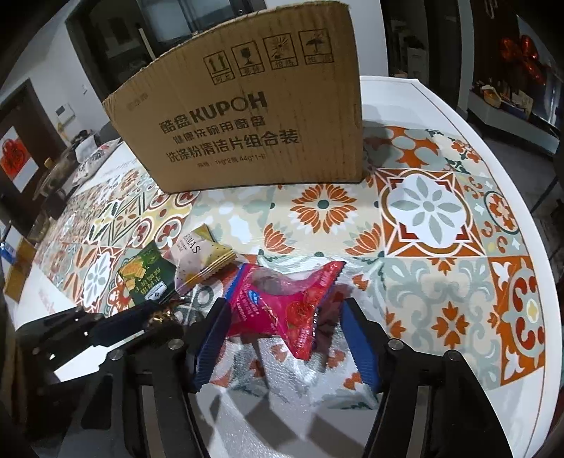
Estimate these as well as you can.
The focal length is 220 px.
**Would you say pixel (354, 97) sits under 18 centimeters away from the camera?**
Yep

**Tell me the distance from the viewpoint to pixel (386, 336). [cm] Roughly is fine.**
Looks like 8 centimeters.

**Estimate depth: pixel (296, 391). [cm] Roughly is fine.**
Its depth is about 10 centimeters.

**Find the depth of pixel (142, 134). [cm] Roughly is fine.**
Looks like 16 centimeters.

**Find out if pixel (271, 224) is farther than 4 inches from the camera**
Yep

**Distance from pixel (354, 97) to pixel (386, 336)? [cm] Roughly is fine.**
About 14 centimeters, straight-line.

